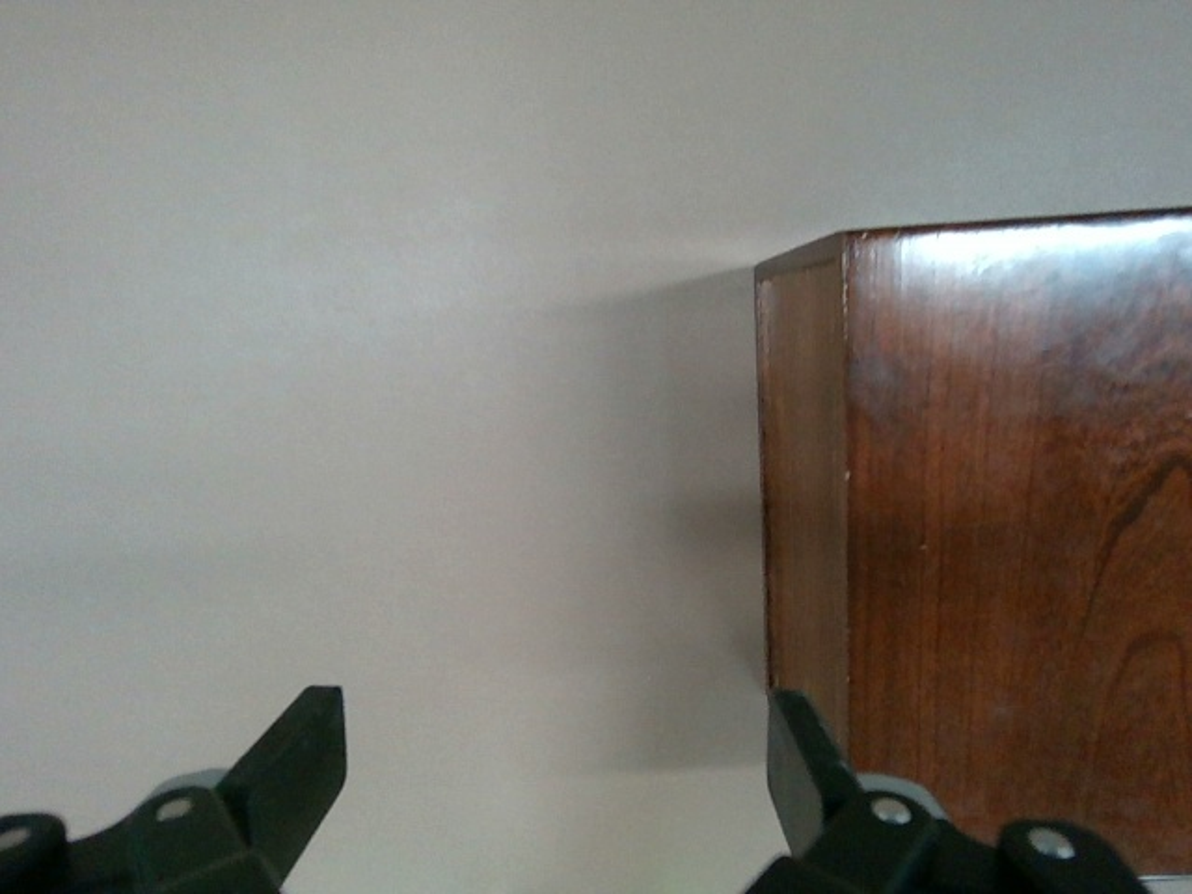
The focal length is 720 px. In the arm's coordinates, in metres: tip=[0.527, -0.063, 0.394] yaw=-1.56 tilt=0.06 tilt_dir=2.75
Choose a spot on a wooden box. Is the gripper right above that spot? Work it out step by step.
Wooden box: at (975, 386)
Where the gripper would land: (600, 462)
Gap right in the picture ≈ 0.182 m
Gap up in the picture ≈ 0.066 m
Picture right, in the arm's axes = (cos(yaw), sin(yaw)) = (cos(-1.56), sin(-1.56)) = (0.011, -1.000)
Picture up, in the arm's axes = (-sin(yaw), cos(yaw)) = (1.000, 0.011)
Move = gap right * picture right + gap up * picture up = 0.182 * (0.011, -1.000) + 0.066 * (1.000, 0.011) = (0.068, -0.181) m
Goal = tip + move = (0.527, -0.063) + (0.068, -0.181) = (0.595, -0.244) m
Distance to move = sqrt(0.068^2 + (-0.181)^2) = 0.193 m
Lined up (within 0.02 m)? 0.193 >= 0.02, so no
